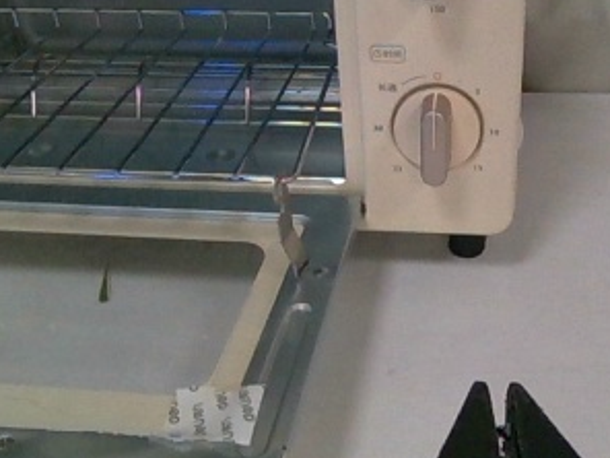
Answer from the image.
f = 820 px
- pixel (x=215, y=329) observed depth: 35.2 cm.
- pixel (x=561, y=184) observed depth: 43.6 cm.
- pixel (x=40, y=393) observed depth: 27.2 cm.
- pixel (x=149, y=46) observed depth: 53.0 cm.
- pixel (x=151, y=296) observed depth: 37.3 cm.
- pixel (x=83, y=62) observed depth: 52.3 cm.
